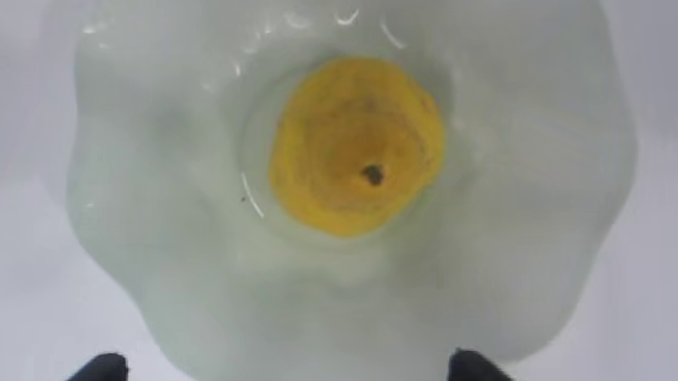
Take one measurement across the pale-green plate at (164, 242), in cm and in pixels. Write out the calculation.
True size ≈ 26.3 cm
Opposite edges: (68, 186), (629, 186)
Apparent size = 629 - 68 = 561 px
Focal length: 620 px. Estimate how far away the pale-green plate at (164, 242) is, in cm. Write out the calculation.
Depth = focal length · true size / apparent size = 620 · 26.3 / 561 = 29.1 cm
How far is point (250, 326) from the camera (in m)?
0.294
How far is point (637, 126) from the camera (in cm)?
29.3
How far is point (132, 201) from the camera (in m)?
0.290
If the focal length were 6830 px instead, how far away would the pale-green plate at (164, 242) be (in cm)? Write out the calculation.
Depth = focal length · true size / apparent size = 6830 · 26.3 / 561 = 320.2 cm
